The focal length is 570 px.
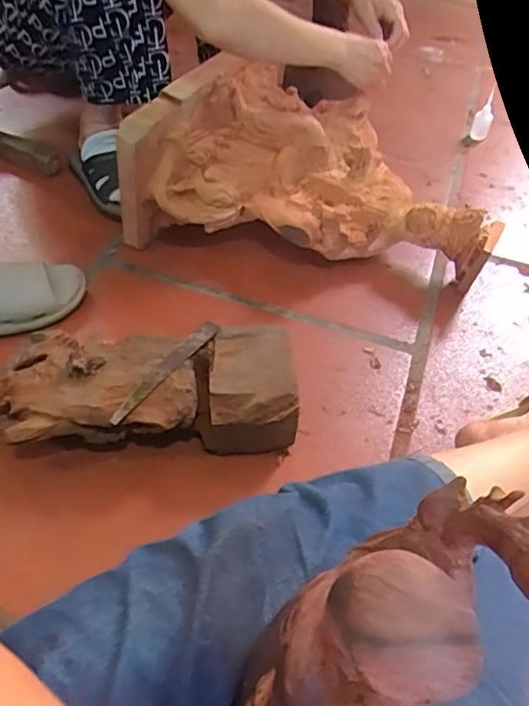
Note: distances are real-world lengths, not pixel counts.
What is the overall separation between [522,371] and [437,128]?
24.85 inches

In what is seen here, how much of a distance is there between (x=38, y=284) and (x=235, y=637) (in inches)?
23.05

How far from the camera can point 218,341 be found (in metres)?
0.68

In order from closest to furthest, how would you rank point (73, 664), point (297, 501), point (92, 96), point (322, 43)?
point (73, 664) → point (297, 501) → point (322, 43) → point (92, 96)

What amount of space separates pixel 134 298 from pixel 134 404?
0.29 metres

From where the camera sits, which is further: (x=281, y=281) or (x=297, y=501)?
(x=281, y=281)

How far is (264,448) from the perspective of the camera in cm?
68.3

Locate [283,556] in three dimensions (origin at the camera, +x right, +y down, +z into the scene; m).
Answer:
(0.013, 0.138, 0.386)

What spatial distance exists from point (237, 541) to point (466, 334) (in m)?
0.57

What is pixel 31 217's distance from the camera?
0.95 metres

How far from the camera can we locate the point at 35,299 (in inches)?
30.84

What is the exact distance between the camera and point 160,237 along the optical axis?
0.93 m

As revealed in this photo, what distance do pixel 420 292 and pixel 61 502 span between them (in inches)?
23.70

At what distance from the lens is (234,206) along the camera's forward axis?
0.85m

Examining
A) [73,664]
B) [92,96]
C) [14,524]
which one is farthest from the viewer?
[92,96]

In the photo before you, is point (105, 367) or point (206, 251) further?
point (206, 251)

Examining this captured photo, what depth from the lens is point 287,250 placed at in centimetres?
91.1

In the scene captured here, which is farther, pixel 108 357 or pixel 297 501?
pixel 108 357

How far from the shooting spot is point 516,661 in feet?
1.38

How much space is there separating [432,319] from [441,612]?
27.85 inches

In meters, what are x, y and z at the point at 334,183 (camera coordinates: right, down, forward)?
(0.110, -0.265, 0.889)

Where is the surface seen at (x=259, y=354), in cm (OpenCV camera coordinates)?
(-0.6, 0.1, 67.5)

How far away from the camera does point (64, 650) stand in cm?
35.0
